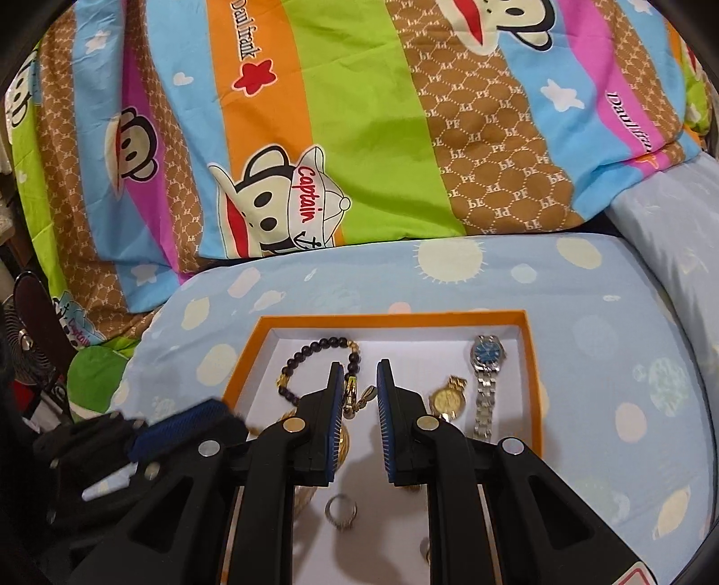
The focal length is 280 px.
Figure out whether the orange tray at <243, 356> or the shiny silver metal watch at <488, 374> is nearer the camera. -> The nearer one is the shiny silver metal watch.
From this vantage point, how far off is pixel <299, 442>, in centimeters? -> Depth: 7.3 cm.
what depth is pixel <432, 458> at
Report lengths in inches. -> Close to 2.7 in.
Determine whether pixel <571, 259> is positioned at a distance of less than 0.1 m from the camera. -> No
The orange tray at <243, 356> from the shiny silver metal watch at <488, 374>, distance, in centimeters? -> Close to 18.1 cm.
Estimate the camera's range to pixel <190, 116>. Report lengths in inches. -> Depth: 11.9 in.
